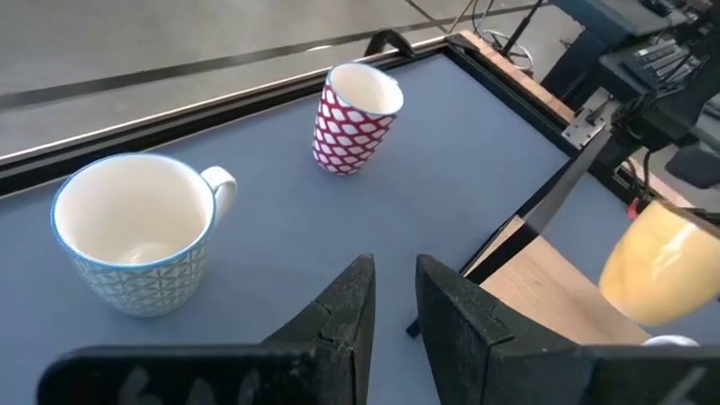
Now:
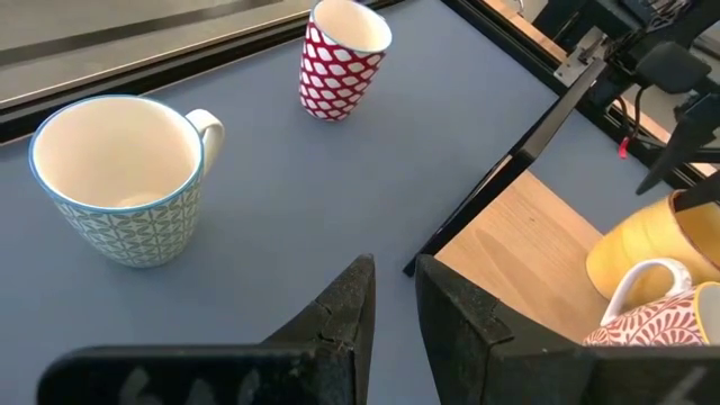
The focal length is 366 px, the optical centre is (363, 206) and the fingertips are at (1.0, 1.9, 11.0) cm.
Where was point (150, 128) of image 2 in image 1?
[166, 186]
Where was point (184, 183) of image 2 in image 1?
[194, 242]
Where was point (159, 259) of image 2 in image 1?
[163, 310]
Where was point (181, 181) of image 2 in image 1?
[191, 239]
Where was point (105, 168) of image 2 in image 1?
[120, 221]
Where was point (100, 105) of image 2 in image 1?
[122, 164]
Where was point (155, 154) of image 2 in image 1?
[169, 209]
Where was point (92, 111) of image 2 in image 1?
[114, 170]
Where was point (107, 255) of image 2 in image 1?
[113, 306]
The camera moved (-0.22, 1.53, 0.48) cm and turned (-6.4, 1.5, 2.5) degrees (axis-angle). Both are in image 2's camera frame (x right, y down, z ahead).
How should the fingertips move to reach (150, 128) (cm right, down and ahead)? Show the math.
Match in image 1: (166, 186)
Lens distortion: small
Without the rotation = (166, 186) rotated by (6.4, -1.5, -2.5) degrees = (150, 153)
Disparity in y = 153 - 128 = 25 px
Pixels from centre = 153 - 206 = -53 px
Depth = (focal length * move down - pixels from centre * move ahead) / disparity = (366 * 1.53 - (-53) * 0.48) / 25 = (559.98 - (-25.44)) / 25 = 585.42 / 25 = 23.4 cm
Right of the camera ~ -13.8 cm
Down from the camera ~ -5.0 cm
From the fingertips = (right, down, depth) - fingertips = (-13.8, -5.0, 23.4) - (1.0, 1.9, 11.0) = (-14.8, -6.9, 12.4) cm
If I closed now, would that point be between the fingertips? no
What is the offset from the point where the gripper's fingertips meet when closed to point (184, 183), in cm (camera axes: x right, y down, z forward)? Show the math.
Match in image 1: (194, 242)
Lens distortion: small
Without the rotation = (194, 242) rotated by (6.4, -1.5, -2.5) degrees = (184, 209)
Disparity in y = 209 - 183 = 26 px
Pixels from centre = 209 - 206 = 3 px
Depth = (focal length * move down - pixels from centre * move ahead) / disparity = (366 * 1.53 - 3 * 0.48) / 26 = (559.98 - 1.44) / 26 = 558.54 / 26 = 21.5 cm
Right of the camera = (x - centre x) * depth / focal length = (184 - 363) * 21.5 / 366 = -10.5 cm
Down from the camera = (y - centre y) * depth / focal length = (183 - 206) * 21.5 / 366 = -1.4 cm
From the fingertips = (right, down, depth) - fingertips = (-10.5, -1.4, 21.5) - (1.0, 1.9, 11.0) = (-11.5, -3.3, 10.5) cm
If I closed now, would that point be between the fingertips? no
